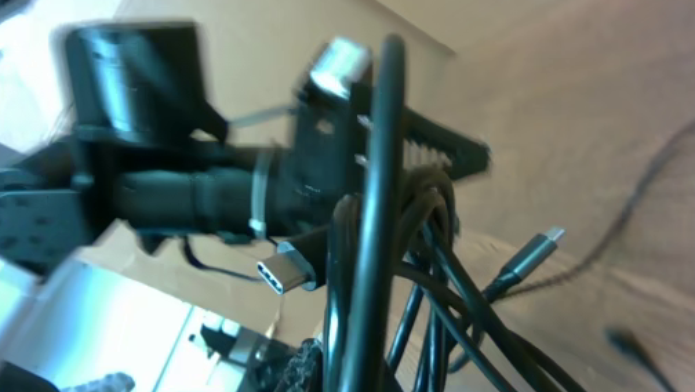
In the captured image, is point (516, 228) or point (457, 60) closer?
point (516, 228)

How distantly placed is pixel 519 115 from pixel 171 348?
3268mm

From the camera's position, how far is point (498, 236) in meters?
0.534

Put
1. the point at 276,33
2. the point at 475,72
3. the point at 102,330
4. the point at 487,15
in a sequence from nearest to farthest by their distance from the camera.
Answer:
the point at 487,15 < the point at 475,72 < the point at 276,33 < the point at 102,330

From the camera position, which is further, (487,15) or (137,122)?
(487,15)

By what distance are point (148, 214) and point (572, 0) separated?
62.8 centimetres

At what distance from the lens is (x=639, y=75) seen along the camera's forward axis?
435 millimetres

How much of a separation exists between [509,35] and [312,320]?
2.370 feet

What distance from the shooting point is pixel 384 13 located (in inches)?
39.37

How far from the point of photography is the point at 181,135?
25.0cm

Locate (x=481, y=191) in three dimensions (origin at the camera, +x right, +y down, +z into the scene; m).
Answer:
(0.186, -0.007, 0.616)

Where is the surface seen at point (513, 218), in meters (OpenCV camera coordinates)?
(0.195, 0.027, 0.521)

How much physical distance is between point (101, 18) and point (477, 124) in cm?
75.0

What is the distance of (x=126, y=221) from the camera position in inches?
10.35

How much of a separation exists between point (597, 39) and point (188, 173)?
0.504 metres

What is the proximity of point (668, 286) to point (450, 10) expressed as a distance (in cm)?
65.1

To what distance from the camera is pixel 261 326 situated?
1.009 m

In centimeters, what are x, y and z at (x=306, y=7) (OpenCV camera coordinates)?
(-8.7, -40.3, 96.2)

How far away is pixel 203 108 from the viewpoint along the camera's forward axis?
0.838 feet

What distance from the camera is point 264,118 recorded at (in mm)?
953

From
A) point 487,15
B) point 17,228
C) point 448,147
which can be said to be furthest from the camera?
point 487,15

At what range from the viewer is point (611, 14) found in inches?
20.61

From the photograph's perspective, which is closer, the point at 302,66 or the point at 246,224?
the point at 246,224
